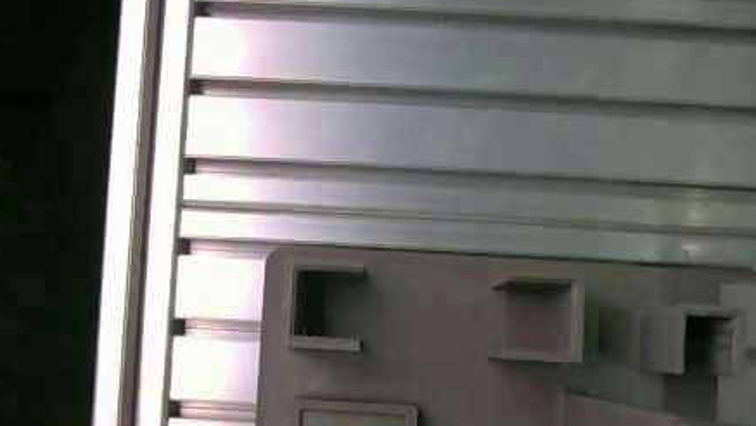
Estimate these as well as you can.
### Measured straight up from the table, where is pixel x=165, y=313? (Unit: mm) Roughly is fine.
About 0 millimeters

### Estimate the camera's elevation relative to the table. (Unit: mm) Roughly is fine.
About 330 millimeters

